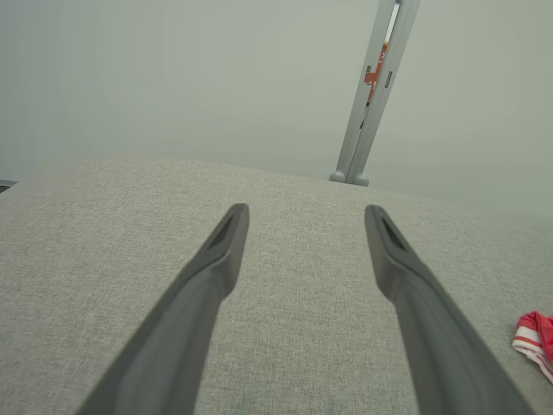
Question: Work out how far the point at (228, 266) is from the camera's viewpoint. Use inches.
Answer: 3.2 inches

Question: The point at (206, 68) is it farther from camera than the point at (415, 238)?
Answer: yes

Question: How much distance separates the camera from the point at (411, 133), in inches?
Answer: 26.0 inches

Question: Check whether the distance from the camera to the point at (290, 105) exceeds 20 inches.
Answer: yes

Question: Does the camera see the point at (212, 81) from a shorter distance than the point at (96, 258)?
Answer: no

